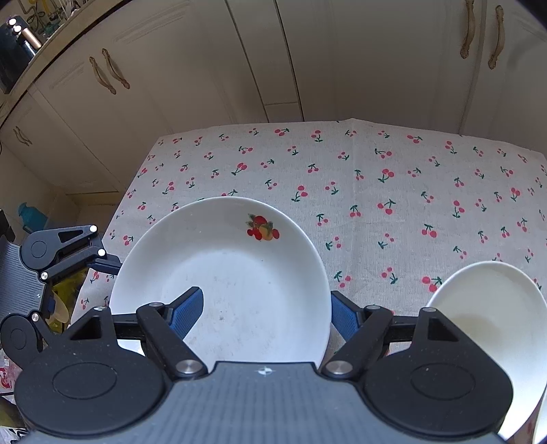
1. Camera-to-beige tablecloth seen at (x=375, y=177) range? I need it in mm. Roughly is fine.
215
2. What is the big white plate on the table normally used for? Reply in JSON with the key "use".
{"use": "serving or eating food"}
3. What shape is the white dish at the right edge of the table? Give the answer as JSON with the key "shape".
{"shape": "round"}
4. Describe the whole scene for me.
A table with a pale cloth covered in small red prints holds white dishes, including a plate with a small colourful decoration on its rim. Black and blue-grey gripper parts reach in from the bottom and left. Behind the table are light-coloured cabinets with curved handles.
